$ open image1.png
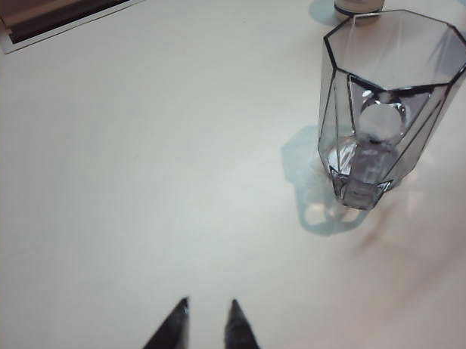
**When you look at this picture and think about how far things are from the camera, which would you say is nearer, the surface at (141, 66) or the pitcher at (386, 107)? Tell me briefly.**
the pitcher at (386, 107)

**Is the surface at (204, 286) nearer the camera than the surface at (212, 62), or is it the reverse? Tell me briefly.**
It looks like the surface at (204, 286) is nearer.

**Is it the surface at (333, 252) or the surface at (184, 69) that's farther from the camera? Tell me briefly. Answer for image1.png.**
It's the surface at (184, 69).

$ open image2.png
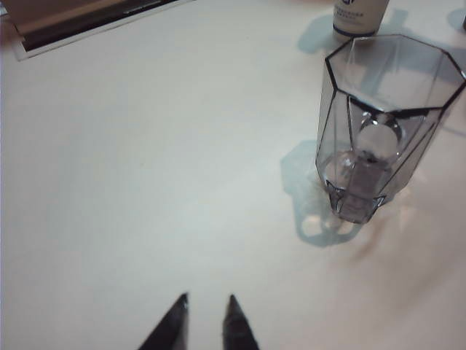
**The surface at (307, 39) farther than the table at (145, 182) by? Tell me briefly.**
Estimated 12.5 cm.

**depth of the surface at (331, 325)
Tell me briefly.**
Roughly 20.8 cm.

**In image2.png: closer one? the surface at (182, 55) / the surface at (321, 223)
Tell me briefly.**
Pretty sure it's the surface at (321, 223).

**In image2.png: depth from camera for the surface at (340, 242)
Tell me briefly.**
24.2 cm from the camera.

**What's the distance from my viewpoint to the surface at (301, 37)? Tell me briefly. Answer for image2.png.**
41.6 cm.

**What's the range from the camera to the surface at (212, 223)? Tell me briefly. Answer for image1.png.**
Depth: 25.3 cm.

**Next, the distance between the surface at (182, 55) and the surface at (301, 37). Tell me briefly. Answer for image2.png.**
Estimated: 15.0 cm.

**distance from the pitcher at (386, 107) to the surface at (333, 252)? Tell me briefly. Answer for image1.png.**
It's about 10.5 cm.

